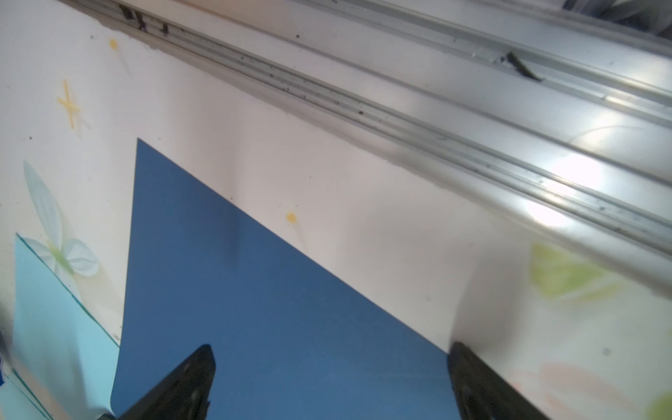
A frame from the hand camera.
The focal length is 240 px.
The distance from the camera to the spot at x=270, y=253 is 0.121 m.
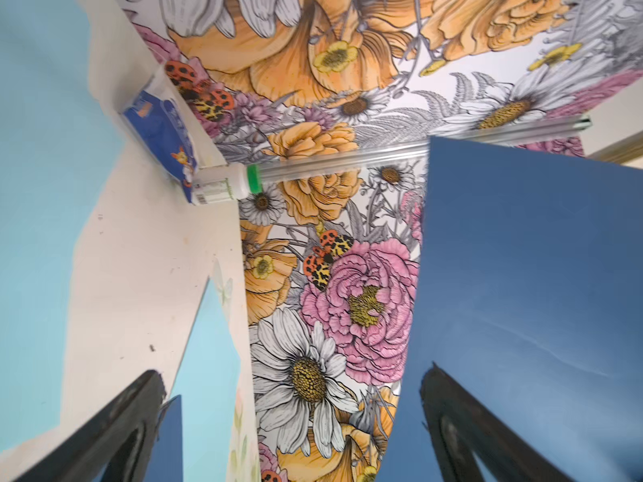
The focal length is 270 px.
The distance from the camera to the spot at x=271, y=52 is 0.370 m.
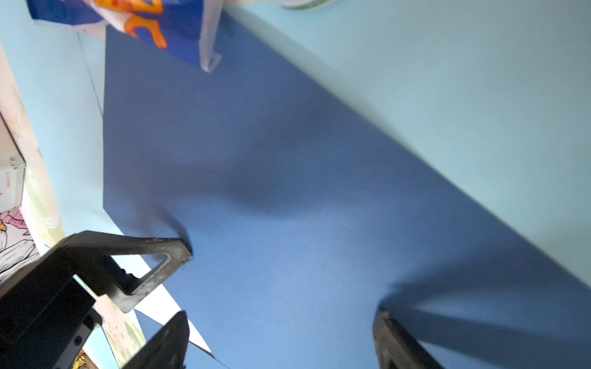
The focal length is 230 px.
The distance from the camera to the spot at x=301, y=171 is 0.103 m.
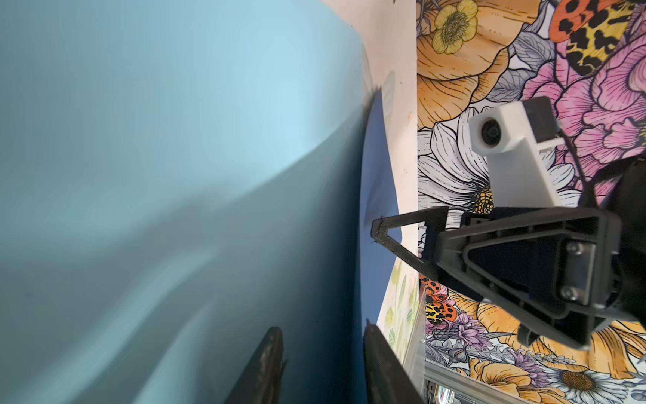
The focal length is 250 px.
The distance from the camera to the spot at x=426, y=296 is 0.624 m.
